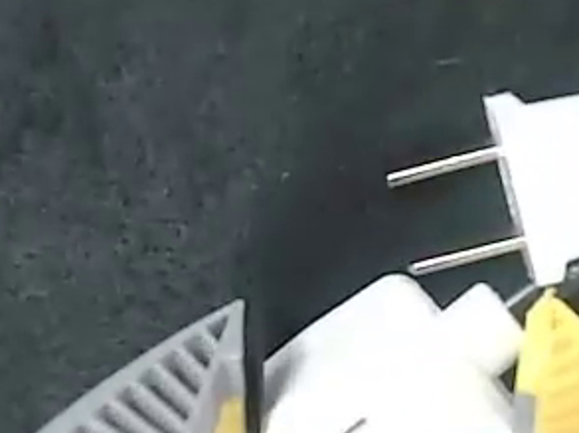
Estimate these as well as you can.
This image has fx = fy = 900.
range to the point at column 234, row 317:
12 centimeters
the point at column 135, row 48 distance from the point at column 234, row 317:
4 centimeters
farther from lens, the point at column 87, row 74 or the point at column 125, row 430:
the point at column 87, row 74
